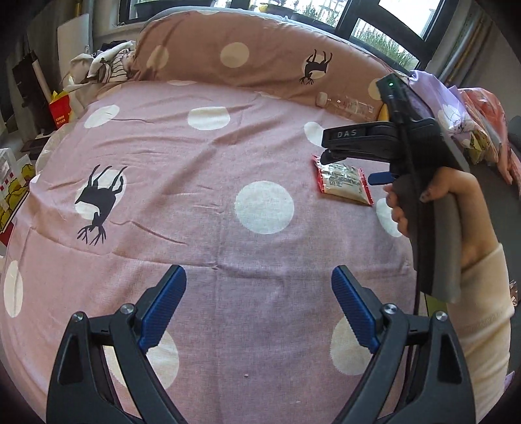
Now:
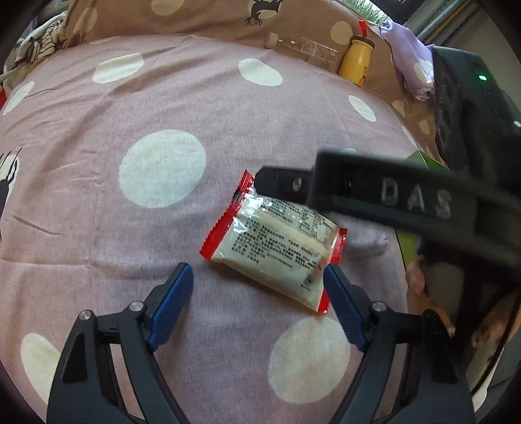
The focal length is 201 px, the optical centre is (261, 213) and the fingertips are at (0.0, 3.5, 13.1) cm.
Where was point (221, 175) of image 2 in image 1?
[304, 217]
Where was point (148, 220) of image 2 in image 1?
[260, 242]
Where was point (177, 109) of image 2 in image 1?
[268, 165]
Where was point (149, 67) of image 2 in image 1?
[239, 124]
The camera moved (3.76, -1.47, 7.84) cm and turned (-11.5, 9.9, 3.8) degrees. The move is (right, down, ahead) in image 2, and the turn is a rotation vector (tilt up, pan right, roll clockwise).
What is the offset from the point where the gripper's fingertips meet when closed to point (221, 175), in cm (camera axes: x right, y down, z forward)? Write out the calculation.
In image 1: (304, 217)
Lens distortion: small
Without the rotation = (304, 217) rotated by (11.5, -9.9, -3.8) degrees = (268, 175)
Disparity in x = 268 - 221 = 47 px
Pixels from centre = 268 - 261 = 7 px
Depth = (focal length * move right - pixels from centre * move ahead) / disparity = (201 * 3.76 - 7 * 7.84) / 47 = (755.76 - 54.88) / 47 = 700.88 / 47 = 14.9 cm
Right of the camera = (x - centre x) * depth / focal length = (221 - 261) * 14.9 / 201 = -3.0 cm
Down from the camera = (y - centre y) * depth / focal length = (175 - 213) * 14.9 / 201 = -2.8 cm
Offset = (right, down, depth) - fingertips = (-3.0, -2.8, 14.9) - (0.0, 3.5, 13.1) = (-3.0, -6.3, 1.8) cm
Would the fingertips close on that exact spot? no
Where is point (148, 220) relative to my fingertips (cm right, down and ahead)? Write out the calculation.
In image 1: (260, 242)
Lens distortion: too large to triangulate
Depth ≈ 11.1 cm
Right of the camera ≈ -7.1 cm
Down from the camera ≈ 0.5 cm
Offset = (right, down, depth) - fingertips = (-7.1, 0.5, 11.1) - (0.0, 3.5, 13.1) = (-7.1, -3.0, -2.0) cm
Would the fingertips close on that exact spot? no
